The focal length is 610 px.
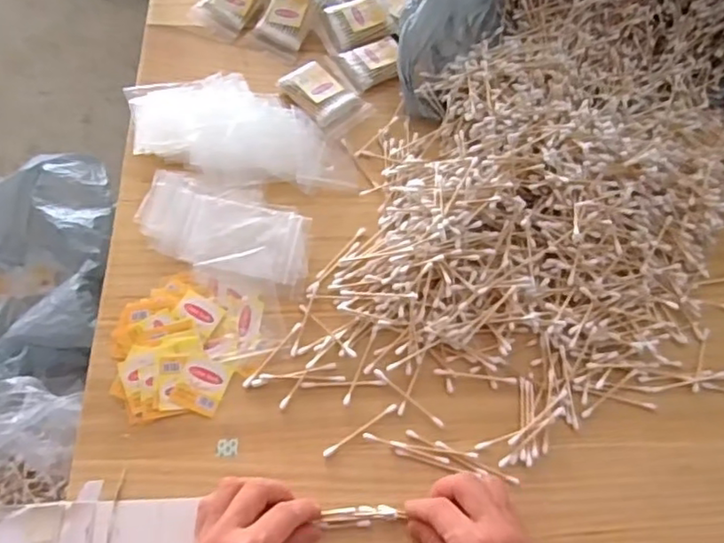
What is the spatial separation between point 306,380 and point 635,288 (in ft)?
0.994

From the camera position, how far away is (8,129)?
3.735ft

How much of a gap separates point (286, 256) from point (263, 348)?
82 millimetres

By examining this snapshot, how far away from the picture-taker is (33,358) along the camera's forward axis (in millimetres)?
827

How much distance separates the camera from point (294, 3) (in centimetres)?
65.4

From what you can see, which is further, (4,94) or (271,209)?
(4,94)

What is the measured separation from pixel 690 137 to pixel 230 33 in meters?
0.508

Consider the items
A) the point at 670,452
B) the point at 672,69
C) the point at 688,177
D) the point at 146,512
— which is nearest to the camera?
the point at 146,512

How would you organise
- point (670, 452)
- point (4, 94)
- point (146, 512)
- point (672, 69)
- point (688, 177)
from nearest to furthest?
point (146, 512) → point (670, 452) → point (688, 177) → point (672, 69) → point (4, 94)

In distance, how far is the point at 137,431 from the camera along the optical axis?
0.466m

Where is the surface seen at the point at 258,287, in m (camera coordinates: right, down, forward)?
(-0.090, 0.014, 0.524)

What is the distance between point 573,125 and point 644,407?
0.261 meters

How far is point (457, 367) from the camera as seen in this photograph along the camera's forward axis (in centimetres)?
52.1

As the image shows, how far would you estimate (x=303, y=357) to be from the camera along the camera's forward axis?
1.669ft

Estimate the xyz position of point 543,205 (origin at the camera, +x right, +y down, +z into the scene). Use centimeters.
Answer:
(16.9, -6.3, 57.4)

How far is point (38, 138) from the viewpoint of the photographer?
1.148m

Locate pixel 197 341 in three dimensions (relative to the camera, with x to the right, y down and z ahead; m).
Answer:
(-0.135, 0.056, 0.499)

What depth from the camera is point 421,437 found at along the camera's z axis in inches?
19.38

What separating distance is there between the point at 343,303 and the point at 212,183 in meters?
0.165

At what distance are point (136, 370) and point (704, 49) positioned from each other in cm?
69.2

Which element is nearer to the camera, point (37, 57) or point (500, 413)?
point (500, 413)

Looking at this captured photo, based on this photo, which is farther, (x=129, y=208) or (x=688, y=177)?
(x=688, y=177)

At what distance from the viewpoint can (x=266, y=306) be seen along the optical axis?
522 millimetres
